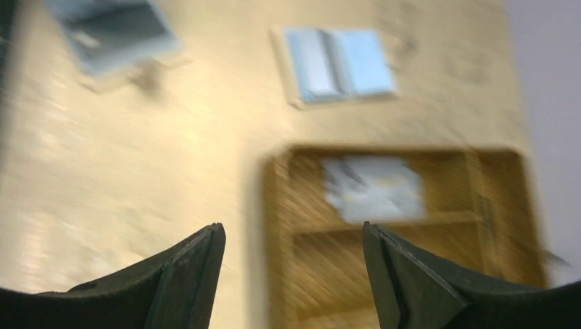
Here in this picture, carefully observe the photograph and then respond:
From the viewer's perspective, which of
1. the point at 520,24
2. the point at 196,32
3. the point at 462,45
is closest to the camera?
the point at 196,32

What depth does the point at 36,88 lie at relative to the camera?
29.6 centimetres

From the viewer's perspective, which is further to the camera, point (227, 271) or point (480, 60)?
point (480, 60)

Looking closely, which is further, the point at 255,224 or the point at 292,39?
the point at 292,39

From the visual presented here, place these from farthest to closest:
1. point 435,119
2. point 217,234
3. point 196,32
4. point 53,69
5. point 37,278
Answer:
point 435,119, point 196,32, point 53,69, point 37,278, point 217,234

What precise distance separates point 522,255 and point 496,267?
0.04m

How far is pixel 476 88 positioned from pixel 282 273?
0.45 meters

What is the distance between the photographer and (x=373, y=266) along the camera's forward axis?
127 mm

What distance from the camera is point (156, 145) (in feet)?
1.05

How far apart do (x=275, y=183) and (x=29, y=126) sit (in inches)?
9.05

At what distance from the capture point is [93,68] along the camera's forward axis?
0.32 m

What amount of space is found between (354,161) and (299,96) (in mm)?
104

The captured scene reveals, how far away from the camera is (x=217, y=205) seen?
1.074ft

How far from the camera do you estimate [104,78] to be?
318 millimetres

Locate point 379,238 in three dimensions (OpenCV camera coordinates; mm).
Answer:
(34, 29, 120)

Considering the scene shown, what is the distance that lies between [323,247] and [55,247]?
25.7 cm

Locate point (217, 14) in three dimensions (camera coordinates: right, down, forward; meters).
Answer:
(-0.087, -0.179, 0.376)

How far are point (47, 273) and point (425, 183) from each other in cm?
42.8

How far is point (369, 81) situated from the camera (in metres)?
0.42

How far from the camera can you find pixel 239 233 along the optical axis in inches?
12.94

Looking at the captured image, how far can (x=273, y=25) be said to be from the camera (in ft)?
1.31

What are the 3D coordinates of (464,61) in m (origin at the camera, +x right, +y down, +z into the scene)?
(0.290, -0.172, 0.514)

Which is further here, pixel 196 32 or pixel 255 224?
pixel 196 32
